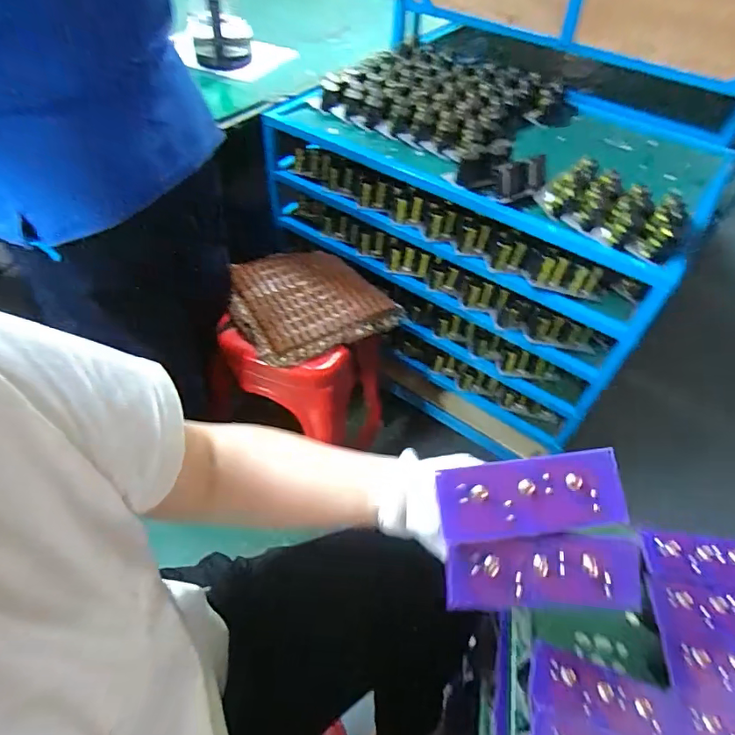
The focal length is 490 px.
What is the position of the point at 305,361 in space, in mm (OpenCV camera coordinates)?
(-117, -11, 931)

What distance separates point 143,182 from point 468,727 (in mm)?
928

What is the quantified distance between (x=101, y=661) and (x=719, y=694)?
21.29 inches

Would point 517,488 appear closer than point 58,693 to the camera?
No

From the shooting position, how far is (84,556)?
0.850 ft

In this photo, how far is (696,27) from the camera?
100.2cm

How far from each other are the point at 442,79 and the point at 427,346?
2.028 feet

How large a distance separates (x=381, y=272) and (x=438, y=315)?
0.168m

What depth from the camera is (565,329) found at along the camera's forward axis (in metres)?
0.972

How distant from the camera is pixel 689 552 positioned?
0.549m

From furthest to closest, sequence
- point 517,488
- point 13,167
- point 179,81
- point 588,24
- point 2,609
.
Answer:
point 588,24
point 179,81
point 13,167
point 517,488
point 2,609

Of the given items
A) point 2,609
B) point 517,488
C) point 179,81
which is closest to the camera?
point 2,609

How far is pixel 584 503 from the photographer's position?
363 millimetres

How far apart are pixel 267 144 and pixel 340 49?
492 millimetres

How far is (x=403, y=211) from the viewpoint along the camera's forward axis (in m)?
1.009

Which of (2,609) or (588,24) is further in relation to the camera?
(588,24)

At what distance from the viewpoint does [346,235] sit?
1156 millimetres

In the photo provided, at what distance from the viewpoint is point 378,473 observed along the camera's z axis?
458mm

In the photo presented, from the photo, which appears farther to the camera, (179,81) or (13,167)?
(179,81)

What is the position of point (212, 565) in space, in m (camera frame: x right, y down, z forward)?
(-0.182, 0.233, 0.577)

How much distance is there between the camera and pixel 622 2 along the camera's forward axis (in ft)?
3.351

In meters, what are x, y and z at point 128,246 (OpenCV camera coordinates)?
(-0.467, -0.236, 0.958)

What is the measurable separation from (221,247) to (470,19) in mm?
843
